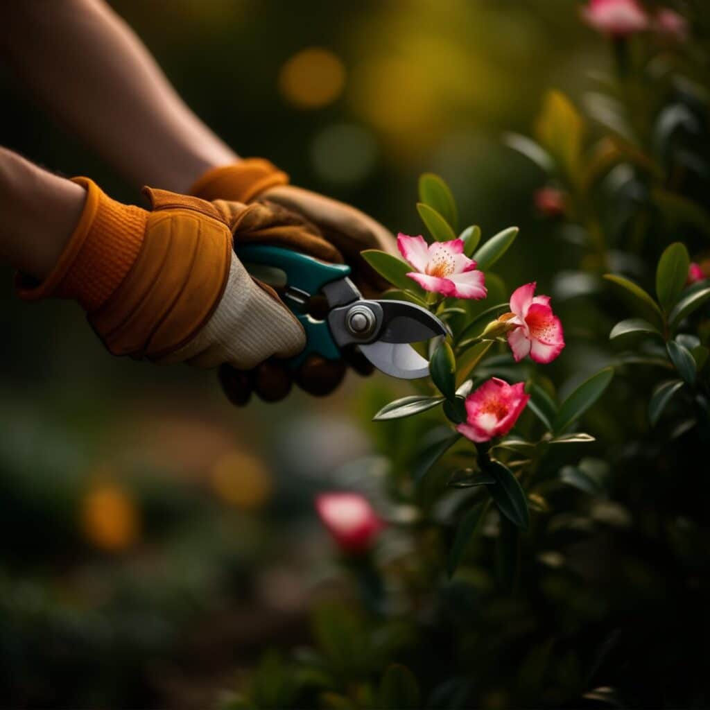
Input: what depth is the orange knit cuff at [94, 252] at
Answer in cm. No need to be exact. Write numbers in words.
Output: Eighty-three centimetres.
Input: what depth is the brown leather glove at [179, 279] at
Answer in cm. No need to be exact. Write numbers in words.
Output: Eighty-three centimetres.
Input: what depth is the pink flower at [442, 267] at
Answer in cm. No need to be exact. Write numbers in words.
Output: Eighty-one centimetres.
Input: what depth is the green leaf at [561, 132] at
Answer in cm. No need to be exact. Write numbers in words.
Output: One hundred ten centimetres.
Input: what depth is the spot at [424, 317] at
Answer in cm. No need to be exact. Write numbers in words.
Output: Eighty-three centimetres.
